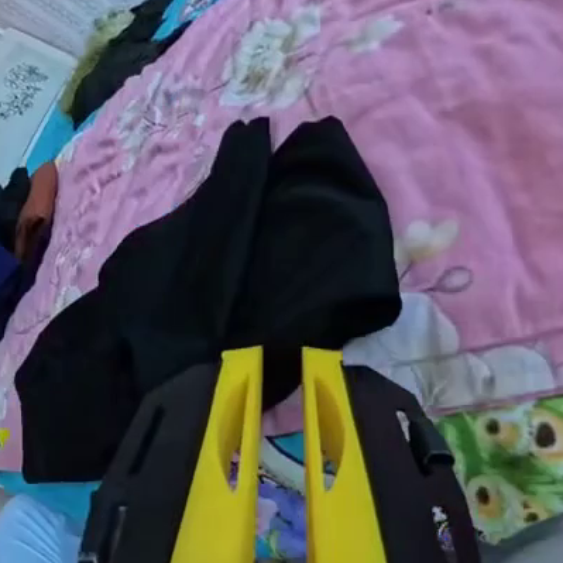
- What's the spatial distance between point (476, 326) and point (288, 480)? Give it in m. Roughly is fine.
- 0.14 m
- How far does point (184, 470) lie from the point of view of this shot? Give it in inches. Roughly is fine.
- 3 in
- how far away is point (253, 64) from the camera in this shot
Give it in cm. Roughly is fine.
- 43 cm
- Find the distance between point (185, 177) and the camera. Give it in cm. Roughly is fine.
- 40 cm
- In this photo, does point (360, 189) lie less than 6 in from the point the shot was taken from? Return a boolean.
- false
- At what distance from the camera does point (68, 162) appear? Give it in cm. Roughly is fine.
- 81 cm
